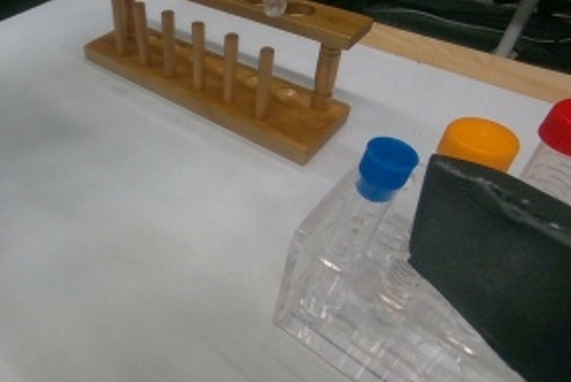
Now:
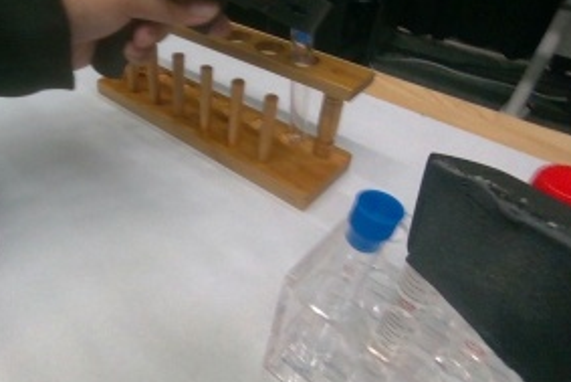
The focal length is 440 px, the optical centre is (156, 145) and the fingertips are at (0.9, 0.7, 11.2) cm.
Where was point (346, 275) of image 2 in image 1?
[355, 227]
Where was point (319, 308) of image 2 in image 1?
[330, 261]
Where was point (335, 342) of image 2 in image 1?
[345, 294]
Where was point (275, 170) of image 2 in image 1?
[273, 126]
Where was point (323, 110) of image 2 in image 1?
[320, 61]
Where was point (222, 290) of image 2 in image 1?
[227, 250]
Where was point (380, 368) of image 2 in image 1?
[390, 316]
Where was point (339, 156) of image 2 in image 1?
[338, 108]
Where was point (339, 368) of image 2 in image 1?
[349, 319]
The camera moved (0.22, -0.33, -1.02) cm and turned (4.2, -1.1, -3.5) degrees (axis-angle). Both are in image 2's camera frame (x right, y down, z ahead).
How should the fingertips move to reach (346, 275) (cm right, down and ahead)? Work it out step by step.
Match in image 1: (355, 227)
Lens distortion: small
Corrected for the turn = (355, 227) rotated by (-4.2, 1.1, 3.5) degrees = (362, 274)
Disparity in x = 362 - 346 = 16 px
Pixels from centre = 362 - 156 = 206 px
Depth = (focal length × move right - pixels from centre × move ahead) / disparity = (440 × 0.22 - 206 × (-1.02)) / 16 = (96.8 - (-210.12)) / 16 = 306.92 / 16 = 19.2 cm
Right of the camera = (x - centre x) × depth / focal length = (346 - 156) × 19.2 / 440 = 8.3 cm
Down from the camera = (y - centre y) × depth / focal length = (275 - 145) × 19.2 / 440 = 5.7 cm
Offset = (right, down, depth) - fingertips = (8.3, 5.7, 19.2) - (0.9, 0.7, 11.2) = (7.4, 5.0, 8.0) cm
Between the fingers? no
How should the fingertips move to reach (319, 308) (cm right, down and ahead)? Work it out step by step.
Match in image 1: (330, 261)
Lens distortion: small
Corrected for the turn = (330, 261) rotated by (-4.2, 1.1, 3.5) degrees = (335, 308)
Disparity in x = 335 - 319 = 16 px
Pixels from centre = 335 - 156 = 179 px
Depth = (focal length × move right - pixels from centre × move ahead) / disparity = (440 × 0.22 - 179 × (-1.02)) / 16 = (96.8 - (-182.58)) / 16 = 279.38 / 16 = 17.5 cm
Right of the camera = (x - centre x) × depth / focal length = (319 - 156) × 17.5 / 440 = 6.5 cm
Down from the camera = (y - centre y) × depth / focal length = (308 - 145) × 17.5 / 440 = 6.5 cm
Offset = (right, down, depth) - fingertips = (6.5, 6.5, 17.5) - (0.9, 0.7, 11.2) = (5.6, 5.8, 6.3) cm
Between the fingers? no
